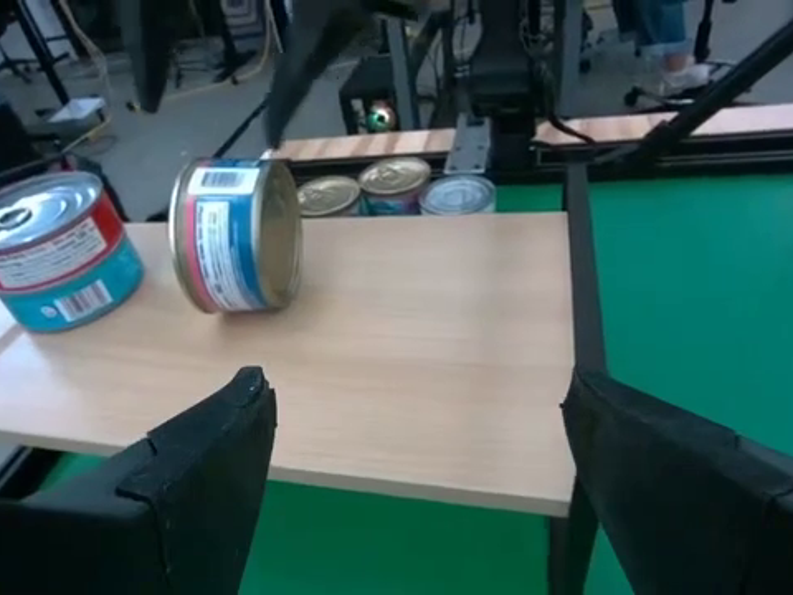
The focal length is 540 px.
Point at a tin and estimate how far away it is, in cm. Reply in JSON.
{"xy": [392, 180], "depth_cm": 62.3}
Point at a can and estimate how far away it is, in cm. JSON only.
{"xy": [40, 237], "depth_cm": 29.3}
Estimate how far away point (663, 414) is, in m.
0.08
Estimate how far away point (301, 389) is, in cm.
25.7
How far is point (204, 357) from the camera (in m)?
0.29
